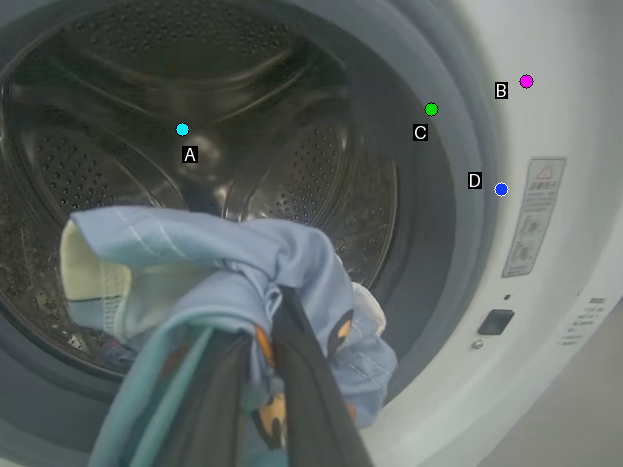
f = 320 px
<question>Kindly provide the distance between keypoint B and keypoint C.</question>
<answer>5.0 cm</answer>
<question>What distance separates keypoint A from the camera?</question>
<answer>39.0 cm</answer>
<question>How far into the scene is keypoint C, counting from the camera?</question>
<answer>14.0 cm</answer>
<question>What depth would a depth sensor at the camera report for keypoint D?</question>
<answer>18.0 cm</answer>
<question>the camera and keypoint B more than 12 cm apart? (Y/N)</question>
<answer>Y</answer>
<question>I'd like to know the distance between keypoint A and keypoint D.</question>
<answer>36.0 cm</answer>
